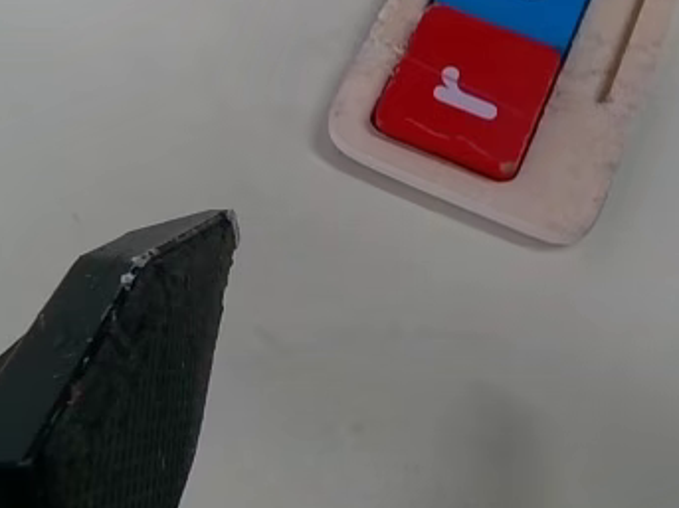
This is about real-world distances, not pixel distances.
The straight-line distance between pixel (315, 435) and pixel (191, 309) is 2.7 inches.
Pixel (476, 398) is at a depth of 5.9 inches.
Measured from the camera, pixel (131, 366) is 2.9 inches away.
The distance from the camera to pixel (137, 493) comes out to 2.9 inches.
